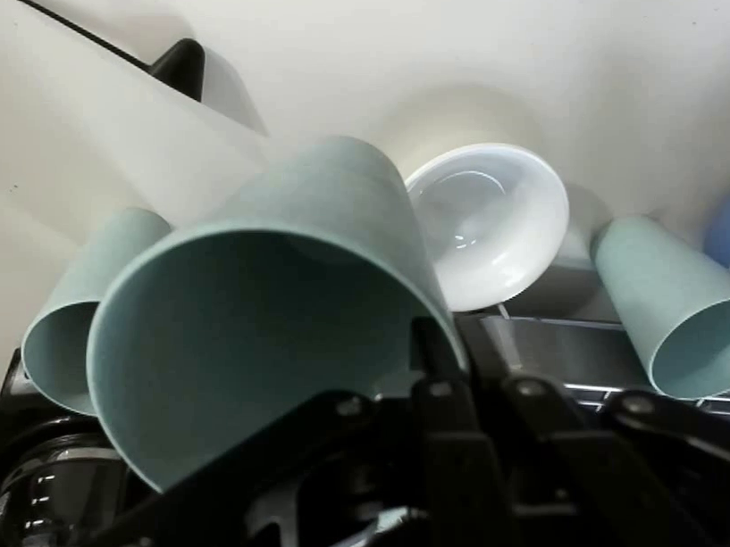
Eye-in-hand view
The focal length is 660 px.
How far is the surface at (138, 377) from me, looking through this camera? About 16.2 centimetres from the camera.
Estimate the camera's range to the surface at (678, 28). About 43.1 centimetres.
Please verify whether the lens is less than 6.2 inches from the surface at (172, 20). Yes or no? no
